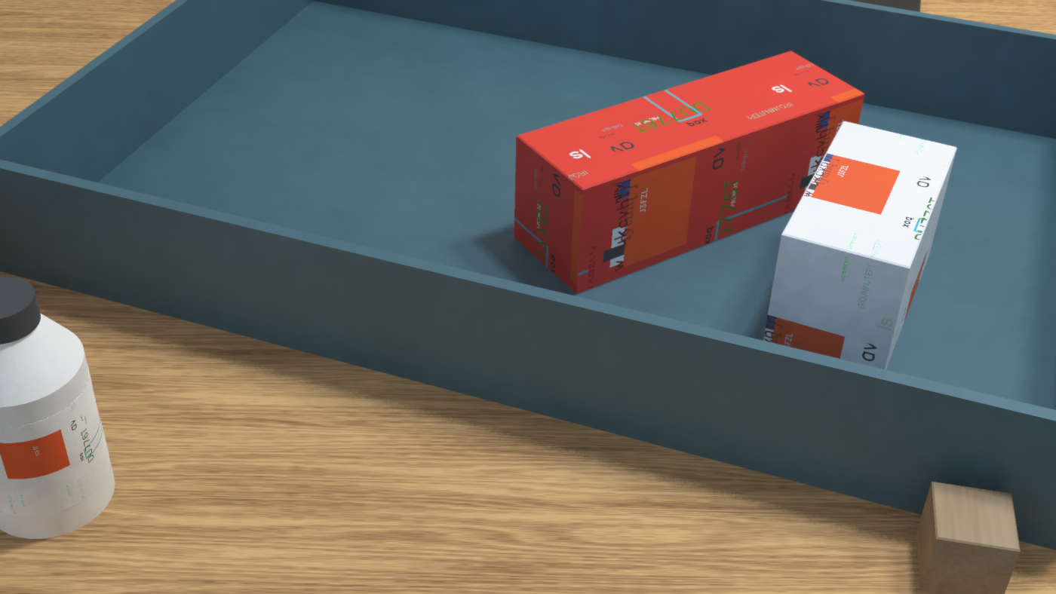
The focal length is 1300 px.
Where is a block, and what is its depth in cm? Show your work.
Location: (966, 540)
Opposite edges: (916, 537), (1017, 537)
Span in pixels = 1017 - 916 = 101 px
True span ≈ 4.5 cm
Distance from the camera = focal length * true span / span in pixels = 1300 * 4.5 / 101 = 57.9 cm
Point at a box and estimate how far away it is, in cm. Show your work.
Location: (675, 167)
Opposite edges: (514, 224), (859, 118)
Span in pixels = sqrt((859 - 514)^2 + (224 - 118)^2) = 361 px
True span ≈ 22.5 cm
Distance from the camera = focal length * true span / span in pixels = 1300 * 22.5 / 361 = 81.0 cm
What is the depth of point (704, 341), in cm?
60.7
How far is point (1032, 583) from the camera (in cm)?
58.9
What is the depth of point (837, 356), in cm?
69.4
